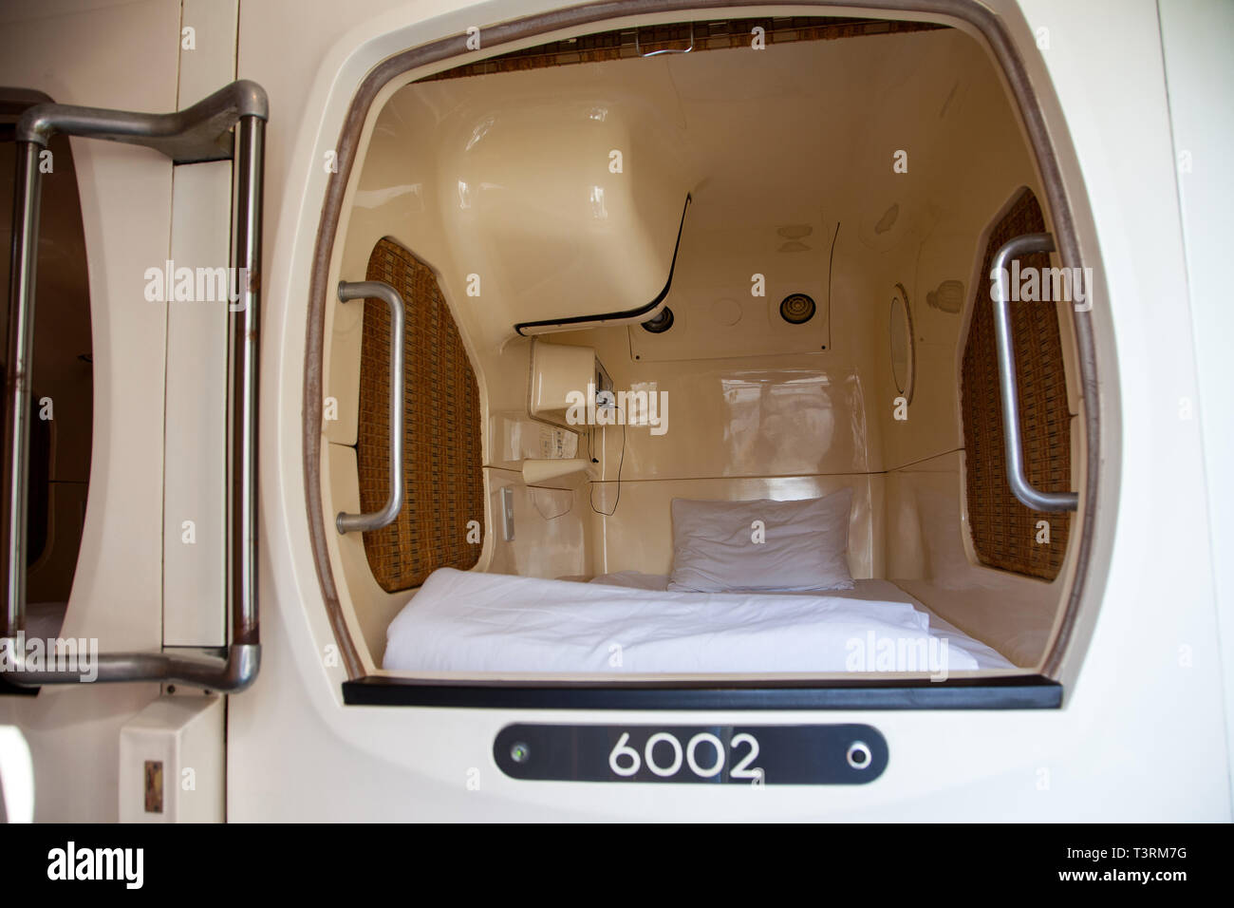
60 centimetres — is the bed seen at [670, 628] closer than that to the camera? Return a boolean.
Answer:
False
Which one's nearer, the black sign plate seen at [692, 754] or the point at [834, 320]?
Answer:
black sign plate seen at [692, 754]
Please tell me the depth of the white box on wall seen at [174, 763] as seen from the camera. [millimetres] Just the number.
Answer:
925
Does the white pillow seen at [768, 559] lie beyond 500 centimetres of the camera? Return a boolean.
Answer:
False
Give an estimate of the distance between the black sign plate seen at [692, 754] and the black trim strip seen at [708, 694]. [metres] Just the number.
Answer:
0.067
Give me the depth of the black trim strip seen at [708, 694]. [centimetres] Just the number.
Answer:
90.6
